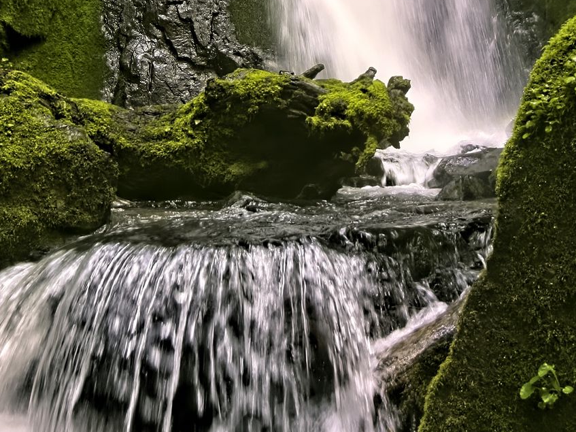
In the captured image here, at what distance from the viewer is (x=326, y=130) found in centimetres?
553

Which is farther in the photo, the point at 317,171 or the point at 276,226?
the point at 317,171

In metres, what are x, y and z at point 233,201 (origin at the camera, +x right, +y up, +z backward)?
(-0.64, 0.17, -5.61)

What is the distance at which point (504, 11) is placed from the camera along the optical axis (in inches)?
561

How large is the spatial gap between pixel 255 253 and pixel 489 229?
2059mm

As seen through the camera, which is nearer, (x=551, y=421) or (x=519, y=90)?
(x=551, y=421)

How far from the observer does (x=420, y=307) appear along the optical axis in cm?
356

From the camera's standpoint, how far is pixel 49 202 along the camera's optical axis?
14.3ft

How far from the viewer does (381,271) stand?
12.2 feet

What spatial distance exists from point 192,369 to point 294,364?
2.24 ft

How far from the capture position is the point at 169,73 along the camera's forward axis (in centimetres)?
775

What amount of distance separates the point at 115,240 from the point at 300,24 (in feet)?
25.6

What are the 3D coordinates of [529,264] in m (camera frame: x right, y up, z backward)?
(1.07, -0.22, -2.12)

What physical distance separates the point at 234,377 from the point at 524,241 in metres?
1.94

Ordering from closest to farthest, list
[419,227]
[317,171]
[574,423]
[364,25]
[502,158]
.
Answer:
[574,423]
[502,158]
[419,227]
[317,171]
[364,25]

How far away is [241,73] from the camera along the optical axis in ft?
18.6

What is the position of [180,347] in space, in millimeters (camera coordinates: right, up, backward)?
(-731, -892, -3204)

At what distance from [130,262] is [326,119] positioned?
2911mm

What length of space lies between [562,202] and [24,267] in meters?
4.00

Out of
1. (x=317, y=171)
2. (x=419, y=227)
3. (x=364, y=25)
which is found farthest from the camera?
(x=364, y=25)

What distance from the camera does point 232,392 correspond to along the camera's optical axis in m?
3.05

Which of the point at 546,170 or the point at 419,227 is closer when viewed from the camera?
the point at 546,170

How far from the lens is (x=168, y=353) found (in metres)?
3.19
